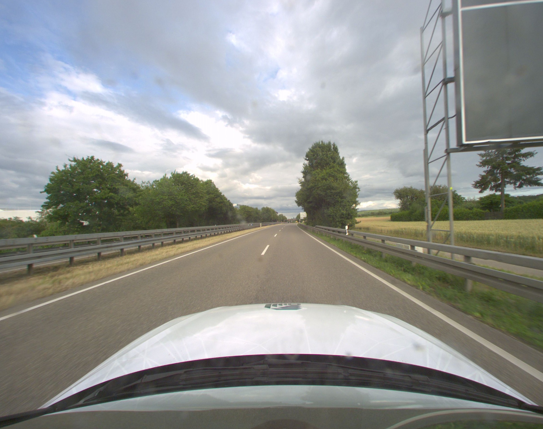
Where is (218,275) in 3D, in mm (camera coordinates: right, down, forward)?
(-1523, 1723, 6369)

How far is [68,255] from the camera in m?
8.30

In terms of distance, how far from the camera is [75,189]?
2380 centimetres

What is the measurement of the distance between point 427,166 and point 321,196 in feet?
68.2

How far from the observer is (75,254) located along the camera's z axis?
8488 millimetres

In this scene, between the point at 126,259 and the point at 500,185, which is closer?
the point at 126,259

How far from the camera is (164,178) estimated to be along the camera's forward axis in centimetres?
4430

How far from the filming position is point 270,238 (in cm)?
1911

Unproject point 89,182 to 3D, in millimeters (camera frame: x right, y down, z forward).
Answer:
(-20157, -3430, 25474)

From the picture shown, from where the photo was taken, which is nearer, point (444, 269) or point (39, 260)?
point (444, 269)

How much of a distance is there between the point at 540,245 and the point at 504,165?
31.3 m

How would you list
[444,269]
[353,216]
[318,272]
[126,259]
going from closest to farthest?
[444,269] → [318,272] → [126,259] → [353,216]

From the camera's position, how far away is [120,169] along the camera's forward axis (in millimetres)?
28911

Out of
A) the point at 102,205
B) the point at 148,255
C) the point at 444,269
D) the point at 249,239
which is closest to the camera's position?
the point at 444,269

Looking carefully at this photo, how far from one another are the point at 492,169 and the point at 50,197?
62101mm

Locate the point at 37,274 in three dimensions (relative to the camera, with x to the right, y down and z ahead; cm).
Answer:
(-761, 195, 749)

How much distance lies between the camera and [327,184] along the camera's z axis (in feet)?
83.6

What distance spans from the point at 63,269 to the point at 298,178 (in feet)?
139

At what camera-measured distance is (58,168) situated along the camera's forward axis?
80.5ft

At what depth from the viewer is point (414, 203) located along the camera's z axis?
62426mm

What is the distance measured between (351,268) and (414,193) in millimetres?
72595

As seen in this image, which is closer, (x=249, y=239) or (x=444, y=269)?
(x=444, y=269)

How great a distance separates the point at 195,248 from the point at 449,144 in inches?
471
